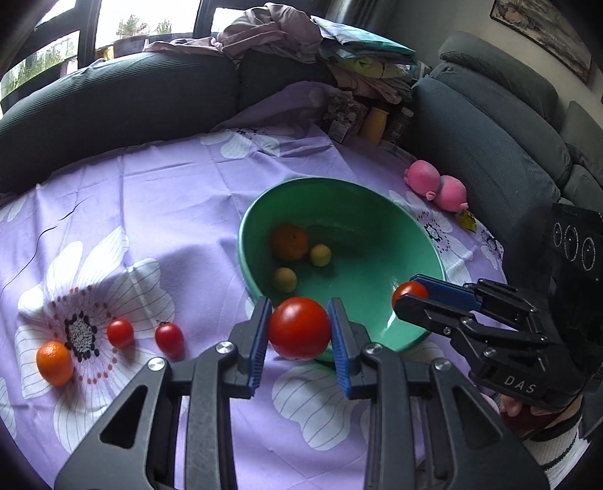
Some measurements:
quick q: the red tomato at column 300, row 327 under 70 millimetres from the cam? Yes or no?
no

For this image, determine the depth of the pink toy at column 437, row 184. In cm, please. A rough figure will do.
48 centimetres

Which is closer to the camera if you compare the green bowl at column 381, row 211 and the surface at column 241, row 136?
the green bowl at column 381, row 211

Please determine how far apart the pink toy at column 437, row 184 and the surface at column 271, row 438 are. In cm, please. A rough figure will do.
58 centimetres

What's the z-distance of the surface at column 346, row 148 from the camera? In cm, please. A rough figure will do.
53 centimetres

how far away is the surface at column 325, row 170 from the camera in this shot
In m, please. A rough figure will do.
0.43 metres

